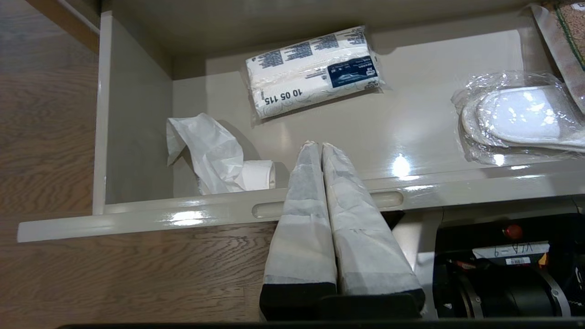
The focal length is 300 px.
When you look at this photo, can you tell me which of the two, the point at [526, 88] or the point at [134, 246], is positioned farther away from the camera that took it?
the point at [134, 246]
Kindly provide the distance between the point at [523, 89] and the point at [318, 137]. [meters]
0.301 m
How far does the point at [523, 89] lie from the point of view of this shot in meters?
0.422 m
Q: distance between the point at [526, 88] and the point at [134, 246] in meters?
1.017 m
